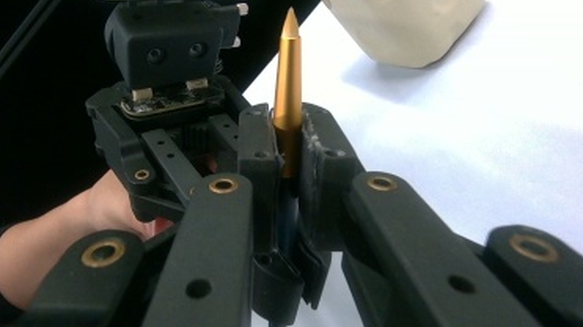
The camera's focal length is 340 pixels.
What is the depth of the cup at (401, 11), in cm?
24.8
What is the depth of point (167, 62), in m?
0.151
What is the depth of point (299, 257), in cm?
9.5
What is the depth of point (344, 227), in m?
0.078
